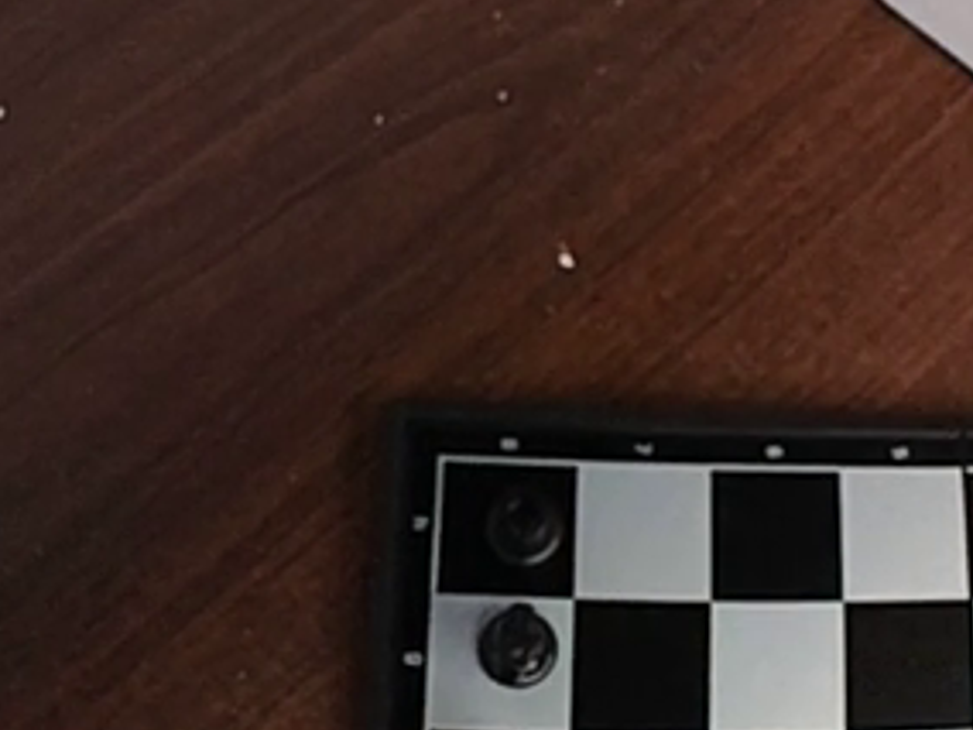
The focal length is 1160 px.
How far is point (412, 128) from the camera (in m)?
0.322
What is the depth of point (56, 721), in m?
0.259
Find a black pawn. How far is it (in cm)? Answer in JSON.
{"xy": [519, 652], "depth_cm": 25.0}
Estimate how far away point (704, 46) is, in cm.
33.3
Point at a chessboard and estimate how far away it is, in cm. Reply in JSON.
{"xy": [748, 704], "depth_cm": 24.9}
